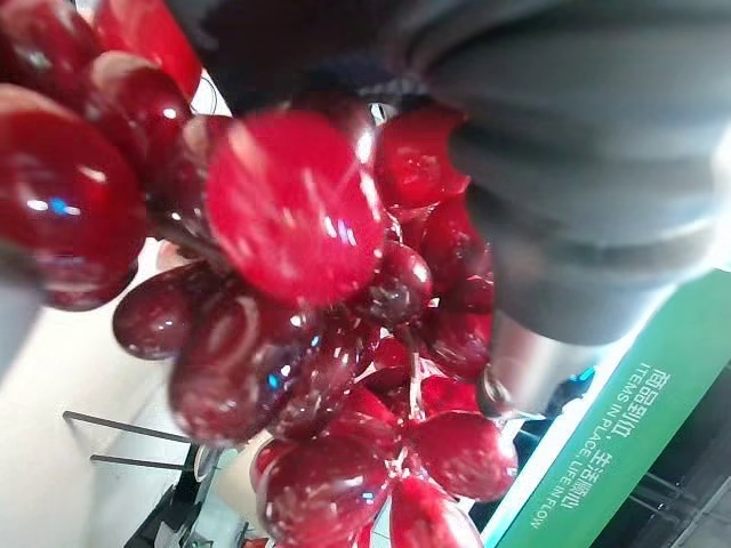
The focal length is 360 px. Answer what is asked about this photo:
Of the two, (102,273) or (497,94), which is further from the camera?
(102,273)

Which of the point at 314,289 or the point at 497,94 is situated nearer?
the point at 497,94

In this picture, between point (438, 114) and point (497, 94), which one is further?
point (438, 114)

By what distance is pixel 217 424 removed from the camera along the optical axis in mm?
80

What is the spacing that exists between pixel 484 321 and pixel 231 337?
0.063 m

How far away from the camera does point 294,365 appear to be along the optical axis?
0.084 meters

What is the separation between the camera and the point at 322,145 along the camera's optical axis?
0.218 feet

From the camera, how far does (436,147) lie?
0.267 feet

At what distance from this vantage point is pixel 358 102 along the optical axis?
0.075 meters

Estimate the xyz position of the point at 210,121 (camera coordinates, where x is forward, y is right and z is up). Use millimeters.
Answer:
(84, -38, 41)

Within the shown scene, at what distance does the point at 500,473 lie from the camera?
0.098 metres

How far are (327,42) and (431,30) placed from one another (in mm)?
24

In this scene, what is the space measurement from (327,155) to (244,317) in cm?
3.9

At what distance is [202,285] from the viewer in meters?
0.092

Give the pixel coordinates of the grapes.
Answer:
(298, 287)

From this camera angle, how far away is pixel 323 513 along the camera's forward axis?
0.277 ft

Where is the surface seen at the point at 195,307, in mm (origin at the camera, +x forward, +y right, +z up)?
(88, -44, -3)

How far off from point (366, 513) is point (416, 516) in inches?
0.52
